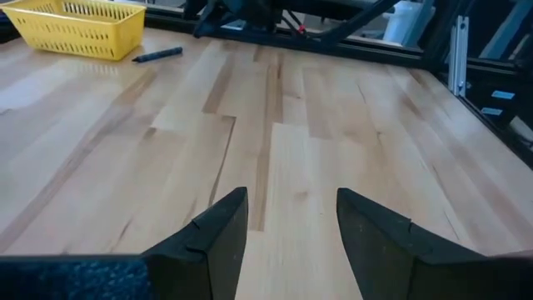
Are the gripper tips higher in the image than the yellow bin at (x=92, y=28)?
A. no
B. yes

A

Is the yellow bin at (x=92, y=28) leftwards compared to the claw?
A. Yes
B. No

A

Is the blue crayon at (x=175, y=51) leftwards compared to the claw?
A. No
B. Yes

B

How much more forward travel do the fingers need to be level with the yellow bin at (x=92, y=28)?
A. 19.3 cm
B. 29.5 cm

B

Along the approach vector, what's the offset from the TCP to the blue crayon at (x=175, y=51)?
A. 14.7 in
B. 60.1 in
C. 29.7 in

A

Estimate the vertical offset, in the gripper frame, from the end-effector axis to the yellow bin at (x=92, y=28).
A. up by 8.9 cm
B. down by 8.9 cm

A

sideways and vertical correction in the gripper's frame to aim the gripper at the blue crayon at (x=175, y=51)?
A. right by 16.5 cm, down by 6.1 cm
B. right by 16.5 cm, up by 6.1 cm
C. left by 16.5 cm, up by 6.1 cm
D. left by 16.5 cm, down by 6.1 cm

C

